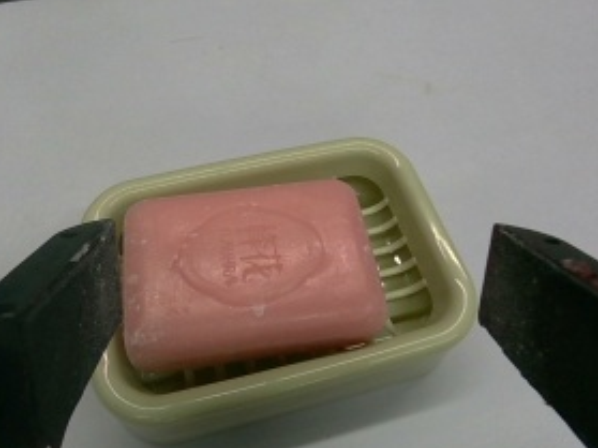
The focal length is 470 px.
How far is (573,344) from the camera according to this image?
0.257ft

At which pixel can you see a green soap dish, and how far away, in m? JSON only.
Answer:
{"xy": [434, 286], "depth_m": 0.161}

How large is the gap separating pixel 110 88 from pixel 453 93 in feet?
0.572

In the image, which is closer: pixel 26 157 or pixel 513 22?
pixel 26 157

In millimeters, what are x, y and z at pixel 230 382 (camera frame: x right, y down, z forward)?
(-20, 45, 132)

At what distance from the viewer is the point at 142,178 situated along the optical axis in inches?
6.43

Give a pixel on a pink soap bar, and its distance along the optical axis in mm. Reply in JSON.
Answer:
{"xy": [251, 271], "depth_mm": 137}

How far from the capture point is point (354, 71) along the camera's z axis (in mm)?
247

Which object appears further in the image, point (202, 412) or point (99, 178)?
point (99, 178)

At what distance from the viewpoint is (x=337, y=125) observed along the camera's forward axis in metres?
0.227

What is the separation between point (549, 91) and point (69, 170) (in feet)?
0.795

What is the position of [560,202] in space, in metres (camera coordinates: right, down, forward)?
(0.115, -0.009, 0.217)

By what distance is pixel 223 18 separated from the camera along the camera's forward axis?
0.260 meters

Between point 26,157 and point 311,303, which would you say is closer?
point 311,303

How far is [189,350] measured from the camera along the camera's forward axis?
13.0 centimetres

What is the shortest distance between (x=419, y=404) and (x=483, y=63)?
0.607 feet

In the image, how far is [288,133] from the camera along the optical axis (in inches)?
8.73

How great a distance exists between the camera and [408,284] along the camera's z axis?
0.551 feet
